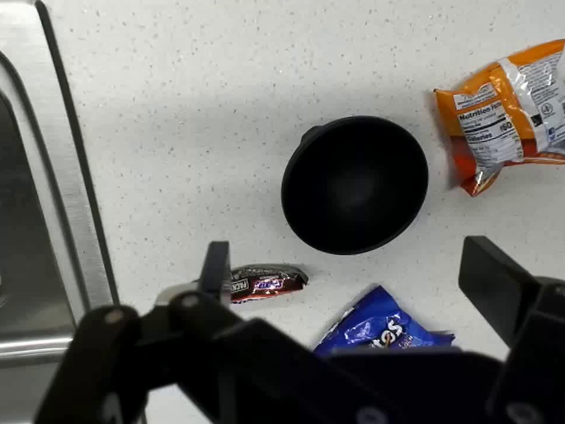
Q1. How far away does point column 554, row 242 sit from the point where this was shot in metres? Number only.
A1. 0.465

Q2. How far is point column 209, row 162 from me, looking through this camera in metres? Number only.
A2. 0.376

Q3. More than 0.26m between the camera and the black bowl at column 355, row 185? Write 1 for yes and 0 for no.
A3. 1

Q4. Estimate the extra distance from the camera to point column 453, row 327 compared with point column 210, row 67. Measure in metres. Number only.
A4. 0.160

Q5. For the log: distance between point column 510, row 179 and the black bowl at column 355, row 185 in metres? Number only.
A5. 0.161

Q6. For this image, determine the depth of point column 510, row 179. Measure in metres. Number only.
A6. 0.424

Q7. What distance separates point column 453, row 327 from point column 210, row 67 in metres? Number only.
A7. 0.387

